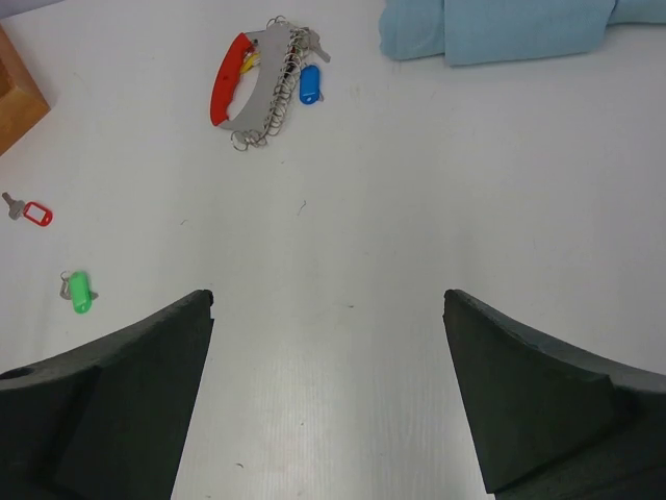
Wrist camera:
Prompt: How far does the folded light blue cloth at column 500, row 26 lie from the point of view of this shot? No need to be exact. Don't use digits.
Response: Three hundred fifty-eight millimetres.

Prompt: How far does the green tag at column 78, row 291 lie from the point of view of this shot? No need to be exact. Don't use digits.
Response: Four hundred forty-four millimetres.

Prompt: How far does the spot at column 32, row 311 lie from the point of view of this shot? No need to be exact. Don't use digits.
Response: Four hundred sixty-one millimetres.

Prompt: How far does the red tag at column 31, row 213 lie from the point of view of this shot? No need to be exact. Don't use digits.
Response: Five hundred three millimetres.

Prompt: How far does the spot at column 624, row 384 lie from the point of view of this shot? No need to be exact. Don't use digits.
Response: Sixty-five millimetres.

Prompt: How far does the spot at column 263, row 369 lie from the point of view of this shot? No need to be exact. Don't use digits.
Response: Three hundred sixty-eight millimetres.

